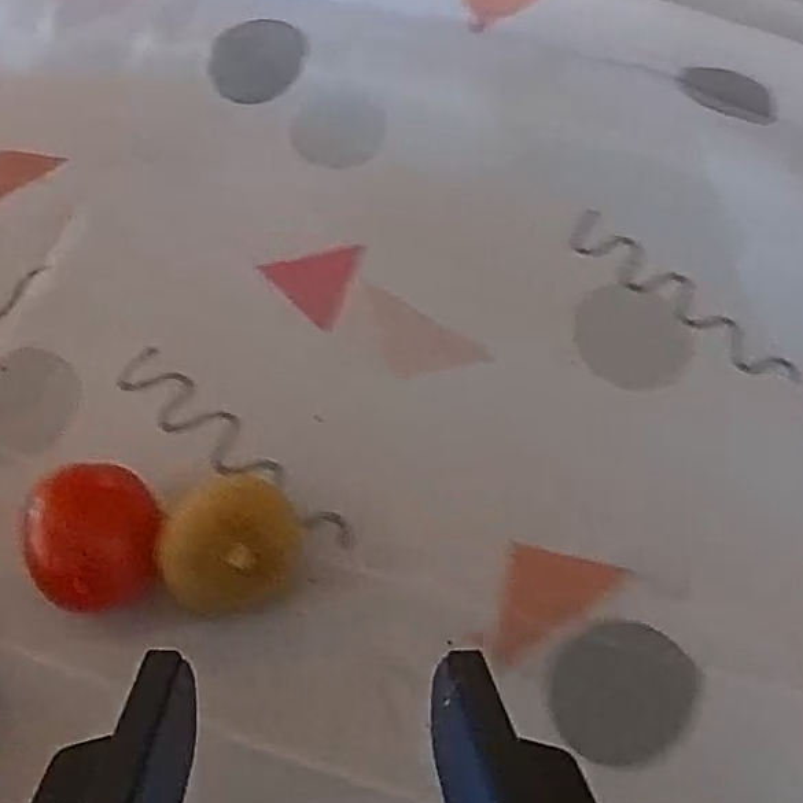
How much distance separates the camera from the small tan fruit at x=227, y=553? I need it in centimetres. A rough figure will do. 15 centimetres.
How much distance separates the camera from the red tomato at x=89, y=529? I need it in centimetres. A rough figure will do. 16 centimetres.
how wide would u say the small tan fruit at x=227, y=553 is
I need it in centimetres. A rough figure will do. 3 centimetres.
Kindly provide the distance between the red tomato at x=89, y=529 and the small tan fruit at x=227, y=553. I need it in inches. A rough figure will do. 1 inch.
